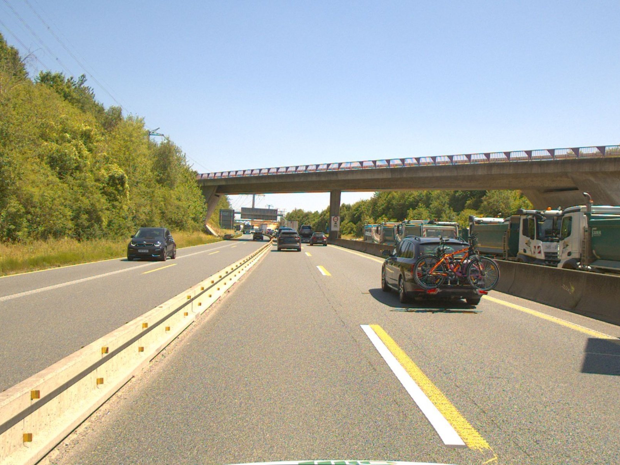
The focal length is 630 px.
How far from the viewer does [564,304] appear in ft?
44.8

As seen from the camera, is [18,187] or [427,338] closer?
[427,338]

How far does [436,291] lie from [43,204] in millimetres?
25586

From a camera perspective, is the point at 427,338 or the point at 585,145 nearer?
the point at 427,338

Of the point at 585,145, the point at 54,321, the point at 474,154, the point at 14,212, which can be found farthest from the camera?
the point at 474,154

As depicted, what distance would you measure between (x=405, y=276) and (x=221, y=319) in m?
4.69

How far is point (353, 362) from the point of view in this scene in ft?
24.2

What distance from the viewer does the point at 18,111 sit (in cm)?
3767

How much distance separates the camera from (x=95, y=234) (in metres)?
38.7

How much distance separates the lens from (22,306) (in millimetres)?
12327

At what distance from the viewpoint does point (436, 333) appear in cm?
956

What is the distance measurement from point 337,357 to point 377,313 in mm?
4404

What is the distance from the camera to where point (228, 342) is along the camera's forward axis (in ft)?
28.5

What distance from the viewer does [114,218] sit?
1637 inches

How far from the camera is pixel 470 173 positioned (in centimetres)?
6640

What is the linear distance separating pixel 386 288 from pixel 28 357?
34.2ft

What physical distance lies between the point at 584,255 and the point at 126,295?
1485 centimetres

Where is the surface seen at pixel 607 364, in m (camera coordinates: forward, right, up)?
(7.39, 3.51, -1.49)

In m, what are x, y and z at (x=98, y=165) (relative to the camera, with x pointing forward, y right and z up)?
(42.29, -14.29, 4.29)

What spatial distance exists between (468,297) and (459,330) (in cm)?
203

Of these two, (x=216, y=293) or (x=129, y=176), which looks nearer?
(x=216, y=293)

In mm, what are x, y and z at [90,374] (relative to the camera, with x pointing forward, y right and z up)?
(5239, -1827, -1125)

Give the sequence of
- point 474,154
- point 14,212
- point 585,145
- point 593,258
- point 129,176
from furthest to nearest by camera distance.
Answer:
point 474,154
point 585,145
point 129,176
point 14,212
point 593,258
